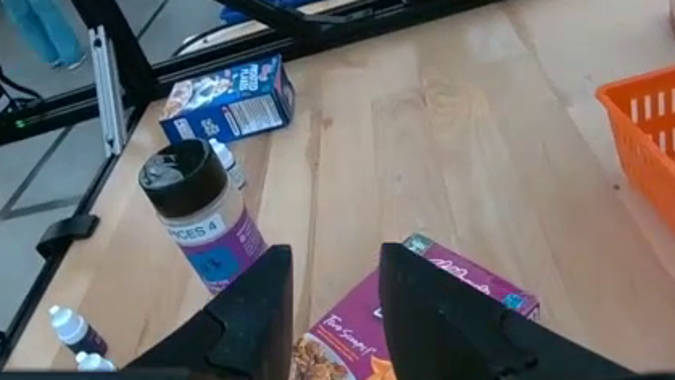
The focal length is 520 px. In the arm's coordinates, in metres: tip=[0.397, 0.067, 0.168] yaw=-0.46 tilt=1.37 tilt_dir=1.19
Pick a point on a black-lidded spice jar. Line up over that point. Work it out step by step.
Black-lidded spice jar: pixel (187, 211)
Going straight down, the gripper lands: below the image
Error right in the image ≈ -0.089 m
Error up in the image ≈ 0.140 m
Image right, in the arm's axes = (cos(yaw), sin(yaw)) = (cos(-0.46), sin(-0.46)) = (0.896, -0.444)
Image up, in the arm's axes = (-sin(yaw), cos(yaw)) = (0.444, 0.896)
Move = error right × image right + error up × image up = -0.089 × (0.896, -0.444) + 0.140 × (0.444, 0.896) = (-0.018, 0.165) m
Goal = tip + move = (0.397, 0.067) + (-0.018, 0.165) = (0.379, 0.232) m
Length of the move = √((-0.018)² + 0.165²) = 0.166 m
Lined up already (within 0.02 m)? 0.166 ≥ 0.02, so no
